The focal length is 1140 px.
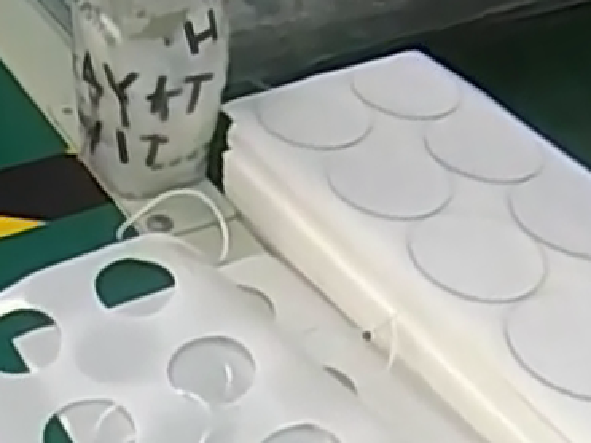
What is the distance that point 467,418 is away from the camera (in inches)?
14.42

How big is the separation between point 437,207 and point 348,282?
1.66 inches

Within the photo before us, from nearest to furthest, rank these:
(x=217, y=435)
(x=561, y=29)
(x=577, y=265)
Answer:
(x=217, y=435), (x=577, y=265), (x=561, y=29)

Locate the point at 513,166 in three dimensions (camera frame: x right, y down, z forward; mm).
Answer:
(81, -21, 444)

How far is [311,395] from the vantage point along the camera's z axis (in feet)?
1.243

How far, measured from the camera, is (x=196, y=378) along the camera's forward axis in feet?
1.240

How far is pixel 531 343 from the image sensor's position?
14.74 inches

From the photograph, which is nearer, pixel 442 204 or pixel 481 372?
pixel 481 372

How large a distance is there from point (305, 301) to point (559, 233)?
0.092 metres

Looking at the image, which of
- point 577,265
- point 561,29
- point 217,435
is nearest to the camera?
point 217,435

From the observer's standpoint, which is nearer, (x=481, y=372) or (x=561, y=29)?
(x=481, y=372)

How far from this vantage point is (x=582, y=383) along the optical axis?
36.3cm

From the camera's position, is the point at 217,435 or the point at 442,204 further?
the point at 442,204

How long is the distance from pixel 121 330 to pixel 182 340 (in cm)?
2.2

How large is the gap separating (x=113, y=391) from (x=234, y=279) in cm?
7.4

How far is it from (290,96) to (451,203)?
0.287ft

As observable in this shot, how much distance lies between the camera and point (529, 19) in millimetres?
582

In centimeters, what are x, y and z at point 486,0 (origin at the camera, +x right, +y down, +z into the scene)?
(9.3, -10.9, 57.0)

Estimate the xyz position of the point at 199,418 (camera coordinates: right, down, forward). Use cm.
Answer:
(-3.1, 6.2, 36.5)

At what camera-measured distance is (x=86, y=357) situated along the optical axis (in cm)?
38.5

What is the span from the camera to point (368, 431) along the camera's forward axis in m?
0.368

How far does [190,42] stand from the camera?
40.1 centimetres

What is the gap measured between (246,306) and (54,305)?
68 millimetres
